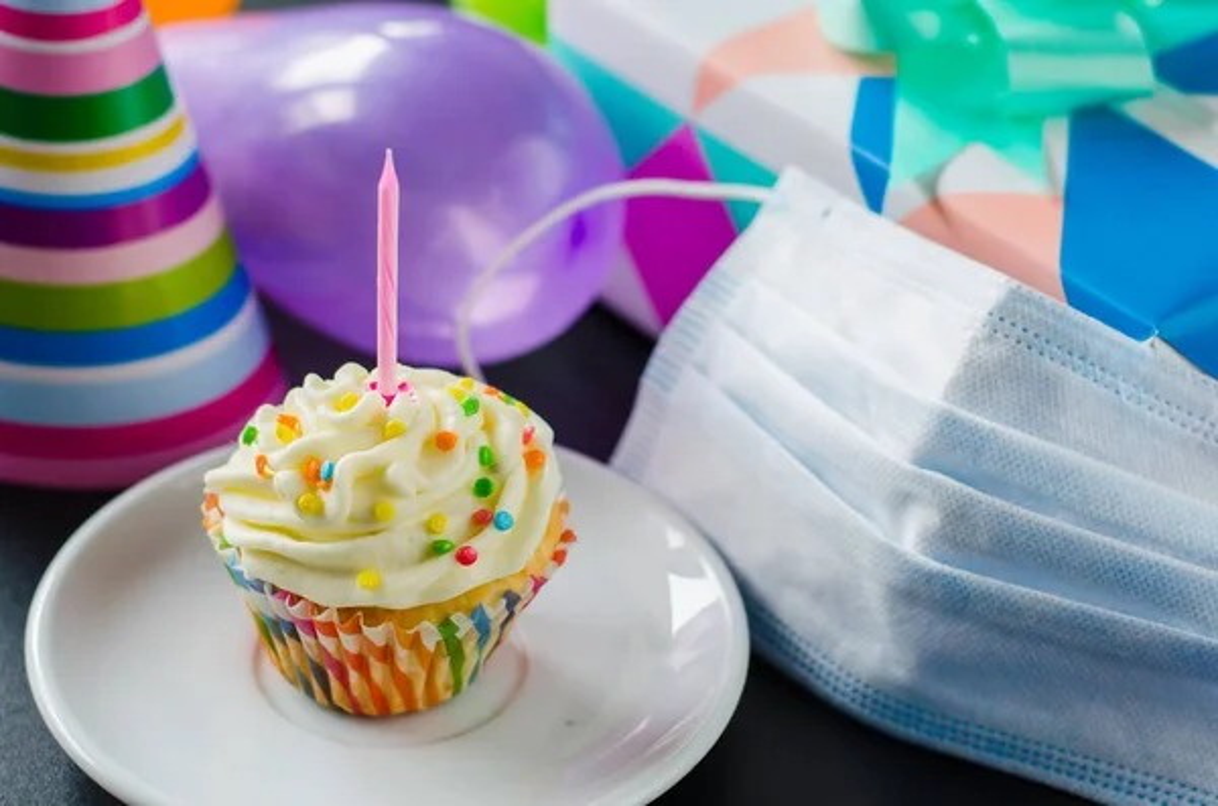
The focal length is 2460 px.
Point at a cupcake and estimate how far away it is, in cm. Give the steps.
Position in the image: (390, 534)
Opposite edges: (252, 616), (549, 429)
Size in the image = sqrt((549 - 252)^2 + (616 - 429)^2) = 351 px
True size: about 6.7 cm
Depth = focal length * true size / size in the image = 2460 * 6.7 / 351 = 47.0 cm
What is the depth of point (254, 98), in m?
0.58
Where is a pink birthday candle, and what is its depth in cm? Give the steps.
Position in the image: (386, 281)
Opposite edges: (386, 398), (388, 149)
Size in the image = sqrt((388 - 386)^2 + (398 - 149)^2) = 249 px
True size: about 4.7 cm
Depth = focal length * true size / size in the image = 2460 * 4.7 / 249 = 46.4 cm
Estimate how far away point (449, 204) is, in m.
0.56
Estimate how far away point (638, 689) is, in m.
0.50
